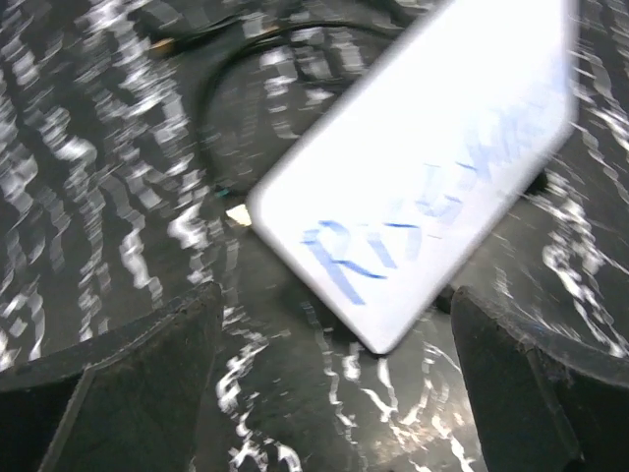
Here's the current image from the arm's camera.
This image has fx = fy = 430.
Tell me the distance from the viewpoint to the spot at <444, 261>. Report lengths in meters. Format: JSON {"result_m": 0.340}
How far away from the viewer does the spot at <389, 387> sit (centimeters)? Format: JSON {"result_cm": 36.0}
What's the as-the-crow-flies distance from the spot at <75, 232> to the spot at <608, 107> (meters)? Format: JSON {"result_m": 0.548}
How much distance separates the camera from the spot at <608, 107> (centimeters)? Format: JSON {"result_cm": 42.8}
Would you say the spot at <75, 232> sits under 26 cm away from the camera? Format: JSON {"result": false}
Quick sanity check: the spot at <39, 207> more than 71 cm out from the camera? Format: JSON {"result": false}
